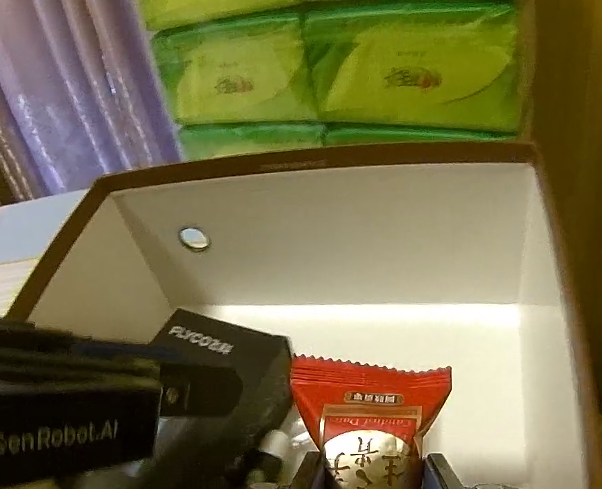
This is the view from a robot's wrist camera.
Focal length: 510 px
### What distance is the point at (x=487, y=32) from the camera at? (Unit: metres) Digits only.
0.265

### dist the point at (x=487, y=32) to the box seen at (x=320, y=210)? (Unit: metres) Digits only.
0.141

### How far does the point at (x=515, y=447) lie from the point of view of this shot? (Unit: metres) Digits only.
0.232

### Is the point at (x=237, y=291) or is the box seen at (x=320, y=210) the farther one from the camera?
point at (x=237, y=291)

